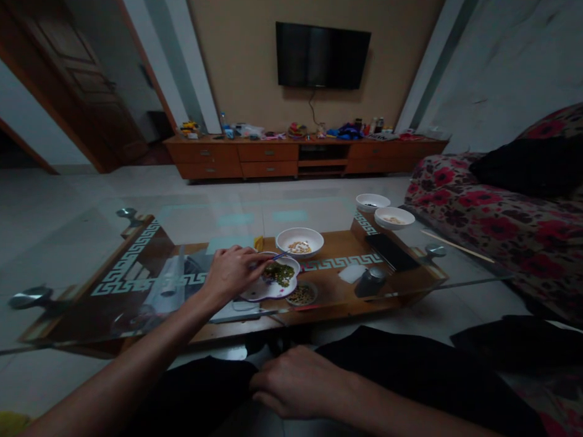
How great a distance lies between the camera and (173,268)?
2.754 feet

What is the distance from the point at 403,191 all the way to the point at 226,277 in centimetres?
248.5

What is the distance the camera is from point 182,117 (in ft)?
5.652

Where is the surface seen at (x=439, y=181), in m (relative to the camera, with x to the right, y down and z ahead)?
(0.864, -0.288, 1.054)

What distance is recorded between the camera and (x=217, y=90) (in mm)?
1699

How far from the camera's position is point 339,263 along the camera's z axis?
0.477 meters

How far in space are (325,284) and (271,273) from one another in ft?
1.288

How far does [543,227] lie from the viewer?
68.8 cm

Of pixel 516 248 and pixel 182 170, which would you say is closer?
pixel 516 248

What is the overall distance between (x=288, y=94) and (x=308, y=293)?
213.6 centimetres

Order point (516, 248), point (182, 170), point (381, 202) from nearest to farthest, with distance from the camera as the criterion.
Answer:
point (381, 202)
point (516, 248)
point (182, 170)

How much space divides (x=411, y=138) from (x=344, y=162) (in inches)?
30.62

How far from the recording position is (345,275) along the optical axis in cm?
78.1

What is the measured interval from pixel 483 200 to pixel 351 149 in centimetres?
122.8

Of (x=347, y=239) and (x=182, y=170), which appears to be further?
(x=182, y=170)

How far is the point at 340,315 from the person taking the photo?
0.655m

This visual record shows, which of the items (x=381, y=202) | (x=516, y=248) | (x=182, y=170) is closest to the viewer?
(x=381, y=202)

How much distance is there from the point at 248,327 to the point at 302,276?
0.283 meters

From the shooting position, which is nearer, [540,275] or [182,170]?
[540,275]

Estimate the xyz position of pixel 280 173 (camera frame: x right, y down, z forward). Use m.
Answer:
(-0.096, -0.587, 1.905)

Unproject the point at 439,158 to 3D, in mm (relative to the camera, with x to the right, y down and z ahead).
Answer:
(882, -473, 1080)

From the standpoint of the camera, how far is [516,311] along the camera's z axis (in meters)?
0.766

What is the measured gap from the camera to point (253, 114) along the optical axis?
183.8 cm
